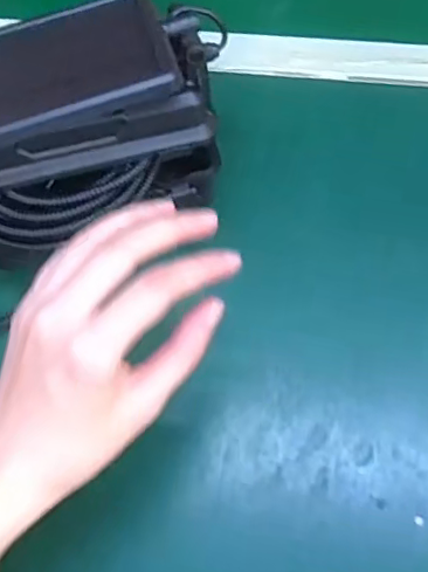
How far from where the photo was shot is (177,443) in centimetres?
45.7

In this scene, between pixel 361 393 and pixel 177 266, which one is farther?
pixel 361 393

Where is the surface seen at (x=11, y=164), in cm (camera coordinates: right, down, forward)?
(-11.9, -7.2, 38.5)

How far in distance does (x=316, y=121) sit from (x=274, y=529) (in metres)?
0.308

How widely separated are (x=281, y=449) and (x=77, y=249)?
21.5 centimetres

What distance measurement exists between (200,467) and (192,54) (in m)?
0.259

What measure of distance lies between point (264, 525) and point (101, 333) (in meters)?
0.213

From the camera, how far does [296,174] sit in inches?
21.78

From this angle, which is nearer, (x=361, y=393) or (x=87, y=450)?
(x=87, y=450)

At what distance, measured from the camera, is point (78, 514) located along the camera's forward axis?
16.94 inches

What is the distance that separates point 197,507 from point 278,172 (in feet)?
0.844

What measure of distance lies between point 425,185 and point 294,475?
0.802ft

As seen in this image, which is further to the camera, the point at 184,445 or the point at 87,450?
the point at 184,445

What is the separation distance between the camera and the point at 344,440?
0.459 m

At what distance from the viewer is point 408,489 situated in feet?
1.475

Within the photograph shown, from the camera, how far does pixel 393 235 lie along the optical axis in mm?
531

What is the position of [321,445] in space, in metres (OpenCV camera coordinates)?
(0.069, 0.097, 0.459)

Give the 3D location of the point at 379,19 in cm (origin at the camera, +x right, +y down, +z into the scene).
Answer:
(29.4, -47.0, 111.0)

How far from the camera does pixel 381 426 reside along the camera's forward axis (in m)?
0.463

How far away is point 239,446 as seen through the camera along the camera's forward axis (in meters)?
0.460

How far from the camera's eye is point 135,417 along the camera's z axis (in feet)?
1.065
